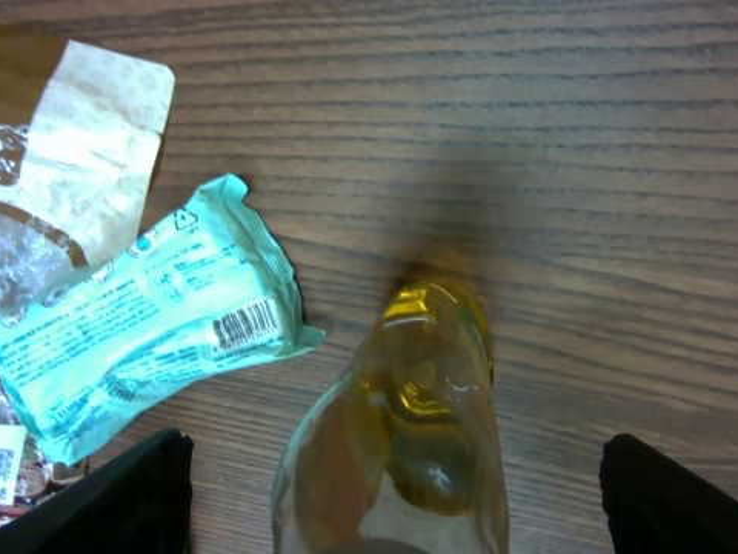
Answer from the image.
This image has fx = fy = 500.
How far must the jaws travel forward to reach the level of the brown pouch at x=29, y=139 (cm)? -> Approx. 12.4 cm
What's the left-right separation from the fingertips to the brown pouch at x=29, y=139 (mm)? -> Left: 149 mm
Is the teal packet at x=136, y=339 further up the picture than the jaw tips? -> Yes
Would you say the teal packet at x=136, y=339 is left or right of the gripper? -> Left
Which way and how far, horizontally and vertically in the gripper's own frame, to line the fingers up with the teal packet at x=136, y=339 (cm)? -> Left: 10.7 cm, down: 3.2 cm
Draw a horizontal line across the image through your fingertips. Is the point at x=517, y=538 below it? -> Yes
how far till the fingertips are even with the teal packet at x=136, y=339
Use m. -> Approx. 0.093 m
